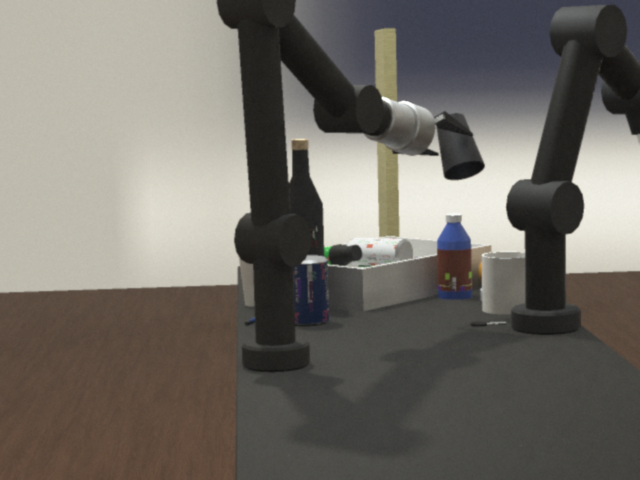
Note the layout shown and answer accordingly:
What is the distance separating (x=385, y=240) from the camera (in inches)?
109.38

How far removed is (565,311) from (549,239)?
0.117 metres

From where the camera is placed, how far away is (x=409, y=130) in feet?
7.627

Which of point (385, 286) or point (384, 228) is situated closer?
point (385, 286)

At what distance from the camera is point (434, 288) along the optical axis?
8.819ft

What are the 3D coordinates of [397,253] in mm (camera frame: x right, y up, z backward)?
(146, -25, -2745)

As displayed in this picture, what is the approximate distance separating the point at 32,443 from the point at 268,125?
96.41 inches

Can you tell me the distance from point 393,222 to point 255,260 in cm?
374.2

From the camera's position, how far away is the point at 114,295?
689.9 centimetres

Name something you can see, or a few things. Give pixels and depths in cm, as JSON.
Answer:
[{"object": "cup", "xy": [459, 153], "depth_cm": 243.3}]

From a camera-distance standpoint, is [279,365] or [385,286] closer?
[279,365]

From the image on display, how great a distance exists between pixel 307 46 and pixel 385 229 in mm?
3791

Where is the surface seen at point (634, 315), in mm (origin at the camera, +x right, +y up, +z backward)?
(1304, -313, -6026)

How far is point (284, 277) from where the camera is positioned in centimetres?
207.1

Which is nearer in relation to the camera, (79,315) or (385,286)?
(385,286)

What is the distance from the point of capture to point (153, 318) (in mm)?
6251

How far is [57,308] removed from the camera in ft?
21.564

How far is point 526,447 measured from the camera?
1638 millimetres
